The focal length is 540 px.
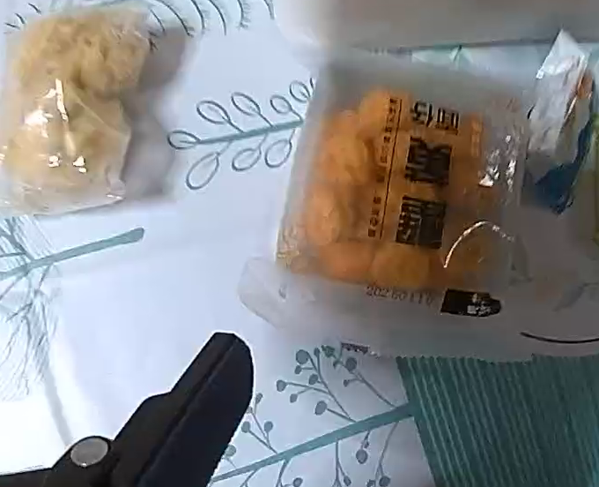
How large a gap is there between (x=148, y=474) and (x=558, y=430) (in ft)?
0.676

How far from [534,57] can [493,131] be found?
0.085 meters

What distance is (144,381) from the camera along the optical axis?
0.212 metres

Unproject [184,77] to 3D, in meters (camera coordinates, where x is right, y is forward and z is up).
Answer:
(-0.053, 0.230, 0.071)

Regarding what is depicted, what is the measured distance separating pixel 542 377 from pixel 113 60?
226 mm

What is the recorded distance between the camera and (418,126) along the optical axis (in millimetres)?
187

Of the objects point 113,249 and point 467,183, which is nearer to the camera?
point 467,183

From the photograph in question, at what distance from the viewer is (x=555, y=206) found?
0.231m

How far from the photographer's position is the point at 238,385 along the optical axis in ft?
0.364

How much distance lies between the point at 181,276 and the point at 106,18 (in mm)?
106

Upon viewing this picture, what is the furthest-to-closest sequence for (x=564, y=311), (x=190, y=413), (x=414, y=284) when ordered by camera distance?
(x=564, y=311), (x=414, y=284), (x=190, y=413)

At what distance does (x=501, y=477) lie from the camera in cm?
21.6

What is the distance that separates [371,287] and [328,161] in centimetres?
4.6

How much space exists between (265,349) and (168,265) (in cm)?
5.1

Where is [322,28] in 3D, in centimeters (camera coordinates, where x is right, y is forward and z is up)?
(0.6, 20.1, 8.3)

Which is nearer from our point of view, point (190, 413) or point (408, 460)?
point (190, 413)

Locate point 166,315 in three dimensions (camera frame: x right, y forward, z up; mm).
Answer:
(-55, 216, -29)

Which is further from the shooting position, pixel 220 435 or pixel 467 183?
pixel 467 183

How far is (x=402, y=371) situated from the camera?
0.721 feet

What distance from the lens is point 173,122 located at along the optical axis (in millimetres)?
227

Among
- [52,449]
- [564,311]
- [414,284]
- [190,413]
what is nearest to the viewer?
[190,413]

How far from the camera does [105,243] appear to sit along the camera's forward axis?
21.7cm

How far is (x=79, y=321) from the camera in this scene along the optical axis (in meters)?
0.213
